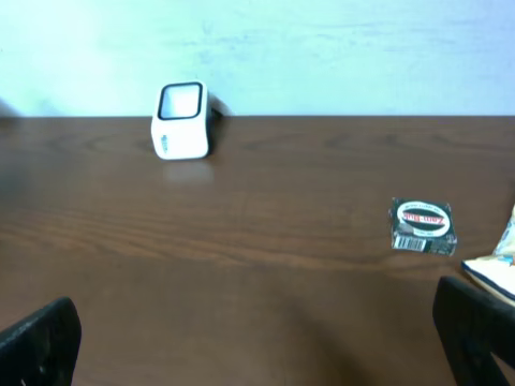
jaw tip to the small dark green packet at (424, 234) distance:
34 centimetres.
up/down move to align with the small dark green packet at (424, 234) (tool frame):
Down: 13 centimetres.
